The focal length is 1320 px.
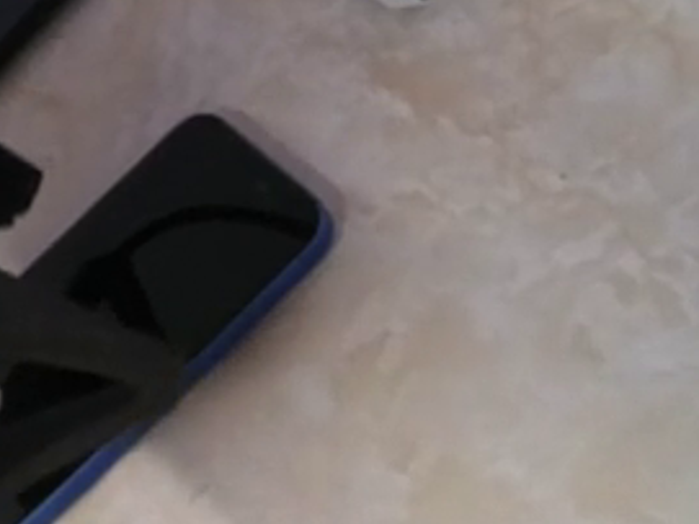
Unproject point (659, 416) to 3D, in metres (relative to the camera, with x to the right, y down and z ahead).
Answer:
(0.073, 0.037, 0.312)

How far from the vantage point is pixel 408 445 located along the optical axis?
330 millimetres

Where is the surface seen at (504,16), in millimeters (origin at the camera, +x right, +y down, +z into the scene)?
(47, -73, 389)

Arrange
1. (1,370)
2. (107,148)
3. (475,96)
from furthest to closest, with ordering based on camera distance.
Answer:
(107,148)
(475,96)
(1,370)

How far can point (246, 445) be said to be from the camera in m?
0.346

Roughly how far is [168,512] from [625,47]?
179 millimetres

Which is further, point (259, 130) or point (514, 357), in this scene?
point (259, 130)

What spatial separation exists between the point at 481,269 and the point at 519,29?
0.080m

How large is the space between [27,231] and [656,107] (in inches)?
7.77

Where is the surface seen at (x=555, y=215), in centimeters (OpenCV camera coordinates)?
(5.5, -1.2, 34.9)

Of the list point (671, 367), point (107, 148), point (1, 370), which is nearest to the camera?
point (1, 370)

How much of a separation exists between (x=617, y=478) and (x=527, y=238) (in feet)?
0.235

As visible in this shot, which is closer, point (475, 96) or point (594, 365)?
point (594, 365)

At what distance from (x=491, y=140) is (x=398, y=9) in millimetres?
63

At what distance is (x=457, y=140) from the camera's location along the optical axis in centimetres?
37.2

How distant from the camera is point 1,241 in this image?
16.23 inches

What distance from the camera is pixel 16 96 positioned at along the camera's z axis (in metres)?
0.445

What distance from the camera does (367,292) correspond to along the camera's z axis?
1.172ft

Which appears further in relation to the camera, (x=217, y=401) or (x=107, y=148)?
(x=107, y=148)

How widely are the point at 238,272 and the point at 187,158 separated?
4.7cm

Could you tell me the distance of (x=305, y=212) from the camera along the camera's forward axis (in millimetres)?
366

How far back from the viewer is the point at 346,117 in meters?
0.390

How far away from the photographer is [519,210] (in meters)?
0.354
